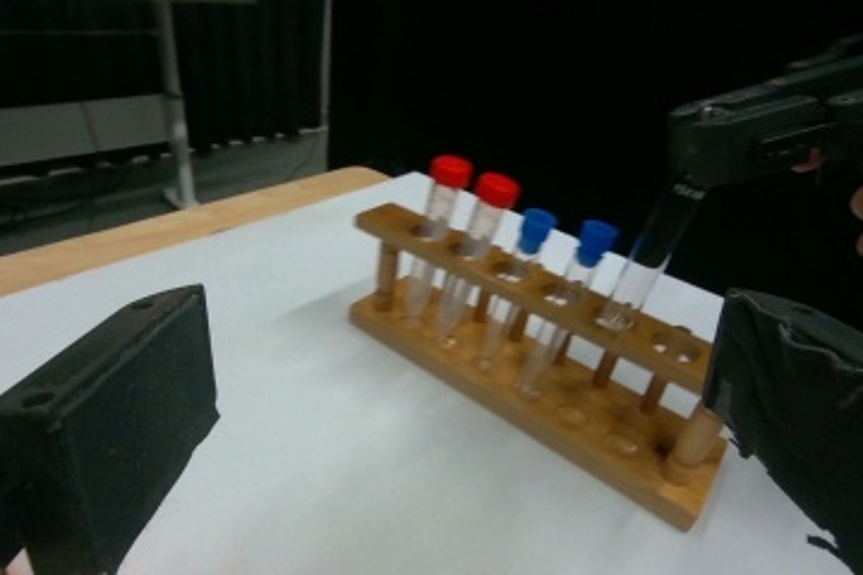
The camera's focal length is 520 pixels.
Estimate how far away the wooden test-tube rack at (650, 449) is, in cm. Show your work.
Physical size ≈ 25.2 cm
Edge pixels: (356, 223), (723, 454)
Size in the image = √((723 − 356)² + (454 − 223)²) = 434 px
Distance from the camera = focal length × physical size / size in the image = 520 × 25.2 / 434 = 30.2 cm
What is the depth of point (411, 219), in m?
0.336
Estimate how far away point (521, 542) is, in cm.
24.7
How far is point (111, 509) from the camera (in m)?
0.064
